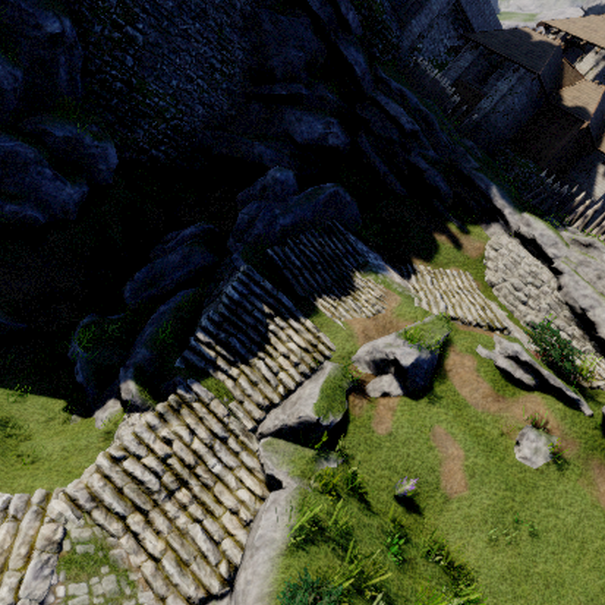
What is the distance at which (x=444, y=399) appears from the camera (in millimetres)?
14703

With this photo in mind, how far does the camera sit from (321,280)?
17.6m

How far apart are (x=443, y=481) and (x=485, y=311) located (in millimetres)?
8146

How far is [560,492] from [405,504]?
4454 mm

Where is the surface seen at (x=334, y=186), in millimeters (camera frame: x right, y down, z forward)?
(1438, -5067, 19787)

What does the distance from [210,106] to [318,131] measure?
5.16m

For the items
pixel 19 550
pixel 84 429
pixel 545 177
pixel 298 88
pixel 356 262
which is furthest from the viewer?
pixel 545 177

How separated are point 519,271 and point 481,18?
101ft

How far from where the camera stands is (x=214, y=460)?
12.2 m

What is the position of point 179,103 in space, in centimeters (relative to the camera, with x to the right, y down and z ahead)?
(-546, -900, 2074)

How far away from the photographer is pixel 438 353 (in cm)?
1565

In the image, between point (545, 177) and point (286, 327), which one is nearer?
point (286, 327)

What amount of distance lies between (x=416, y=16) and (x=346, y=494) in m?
23.2

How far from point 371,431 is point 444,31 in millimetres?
39400

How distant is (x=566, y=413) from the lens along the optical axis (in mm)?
14251

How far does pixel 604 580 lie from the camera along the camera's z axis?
11574 mm

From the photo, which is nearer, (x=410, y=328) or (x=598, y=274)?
(x=410, y=328)

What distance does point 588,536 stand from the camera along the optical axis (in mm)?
12226

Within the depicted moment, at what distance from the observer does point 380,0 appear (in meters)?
21.3

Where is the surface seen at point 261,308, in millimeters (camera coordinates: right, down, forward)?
(-1228, 102, 15114)

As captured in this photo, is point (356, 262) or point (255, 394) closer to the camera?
point (255, 394)

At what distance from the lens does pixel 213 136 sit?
21.9 meters

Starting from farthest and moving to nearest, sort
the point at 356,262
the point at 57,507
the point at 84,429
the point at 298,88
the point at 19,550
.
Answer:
the point at 298,88 > the point at 356,262 > the point at 84,429 > the point at 57,507 > the point at 19,550
